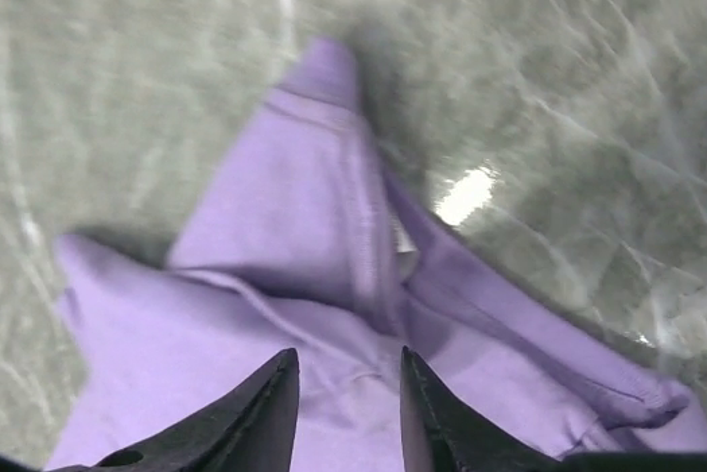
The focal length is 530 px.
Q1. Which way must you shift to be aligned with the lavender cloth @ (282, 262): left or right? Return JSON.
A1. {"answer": "left"}

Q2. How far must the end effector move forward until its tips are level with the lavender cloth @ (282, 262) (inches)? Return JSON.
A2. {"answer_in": 2.1}

